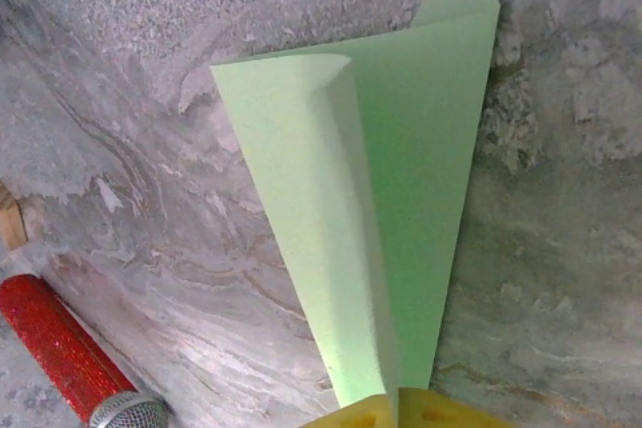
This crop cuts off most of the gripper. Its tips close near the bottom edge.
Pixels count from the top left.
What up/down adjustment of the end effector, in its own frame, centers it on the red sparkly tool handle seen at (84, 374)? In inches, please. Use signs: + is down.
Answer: 7.6
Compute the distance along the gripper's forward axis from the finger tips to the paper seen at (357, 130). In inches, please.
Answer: 1.4
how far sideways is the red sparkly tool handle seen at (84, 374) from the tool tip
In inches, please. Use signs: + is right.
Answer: -8.9
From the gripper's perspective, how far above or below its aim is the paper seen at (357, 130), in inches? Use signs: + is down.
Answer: -1.7
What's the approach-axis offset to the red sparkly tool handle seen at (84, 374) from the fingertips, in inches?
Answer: 8.9
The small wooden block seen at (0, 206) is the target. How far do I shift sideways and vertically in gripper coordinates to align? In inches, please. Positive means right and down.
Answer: [-11.6, 3.3]
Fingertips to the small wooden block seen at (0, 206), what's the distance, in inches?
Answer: 16.5
